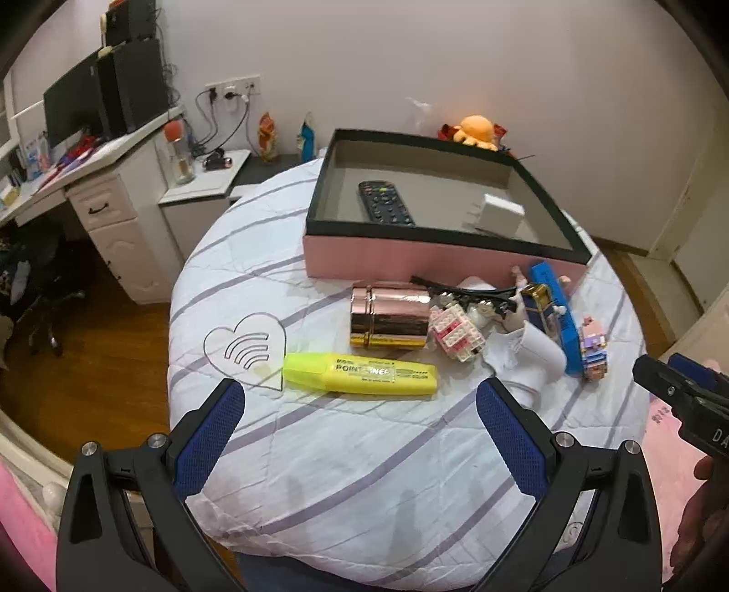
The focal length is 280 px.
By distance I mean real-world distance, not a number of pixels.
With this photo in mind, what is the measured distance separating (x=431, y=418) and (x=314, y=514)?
0.322 ft

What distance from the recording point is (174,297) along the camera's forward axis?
0.745ft

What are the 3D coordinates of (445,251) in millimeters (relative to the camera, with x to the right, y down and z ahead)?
(71, -39, 217)

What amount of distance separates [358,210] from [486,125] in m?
0.976

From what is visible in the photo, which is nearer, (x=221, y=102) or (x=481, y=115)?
(x=221, y=102)

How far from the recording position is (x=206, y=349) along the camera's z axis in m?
0.190

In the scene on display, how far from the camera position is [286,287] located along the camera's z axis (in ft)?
0.766

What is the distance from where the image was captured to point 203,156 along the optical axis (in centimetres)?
103.1

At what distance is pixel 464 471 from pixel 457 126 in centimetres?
125.9

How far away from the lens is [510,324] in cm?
21.3

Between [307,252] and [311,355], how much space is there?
0.284ft

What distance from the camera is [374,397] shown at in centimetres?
17.9

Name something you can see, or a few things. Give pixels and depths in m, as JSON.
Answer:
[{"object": "white charger", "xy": [499, 214], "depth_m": 0.276}, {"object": "black remote", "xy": [385, 202], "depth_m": 0.291}]

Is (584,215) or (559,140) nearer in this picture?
(559,140)

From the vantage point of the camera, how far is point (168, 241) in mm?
931

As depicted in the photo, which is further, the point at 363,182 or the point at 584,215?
the point at 584,215

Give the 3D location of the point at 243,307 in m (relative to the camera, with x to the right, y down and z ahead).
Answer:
(-0.093, 0.006, 0.217)

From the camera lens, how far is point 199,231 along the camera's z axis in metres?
0.962
